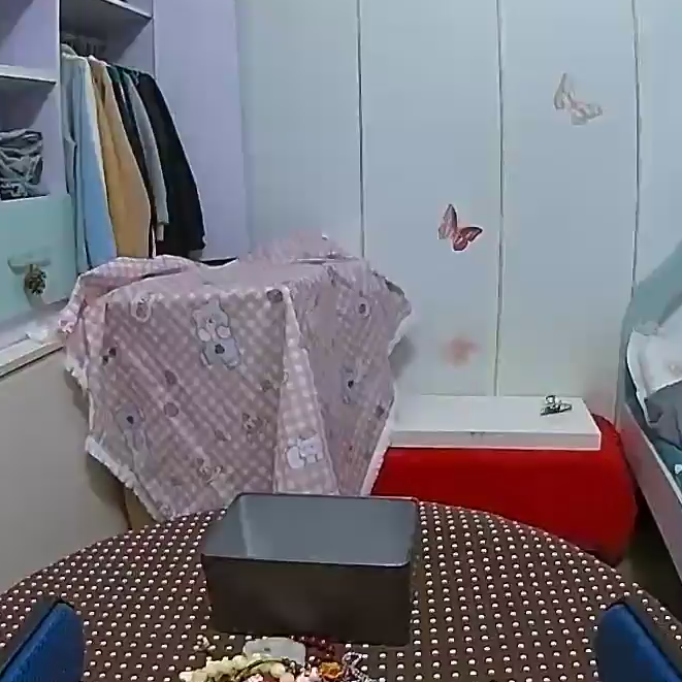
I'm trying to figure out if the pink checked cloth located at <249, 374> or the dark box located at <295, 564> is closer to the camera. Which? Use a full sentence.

Of the pink checked cloth located at <249, 374> and the dark box located at <295, 564>, nearest the camera position is the dark box.

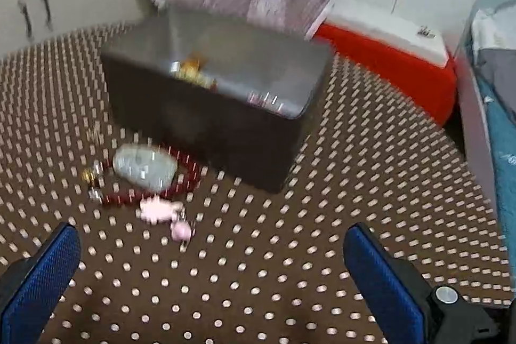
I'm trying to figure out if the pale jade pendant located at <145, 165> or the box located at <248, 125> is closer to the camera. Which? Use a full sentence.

Of the pale jade pendant located at <145, 165> and the box located at <248, 125>, nearest the camera position is the box.

